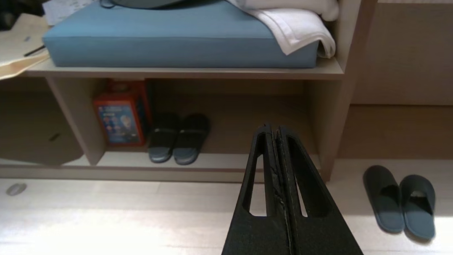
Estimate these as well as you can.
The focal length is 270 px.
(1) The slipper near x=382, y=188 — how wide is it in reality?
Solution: 10.4 cm.
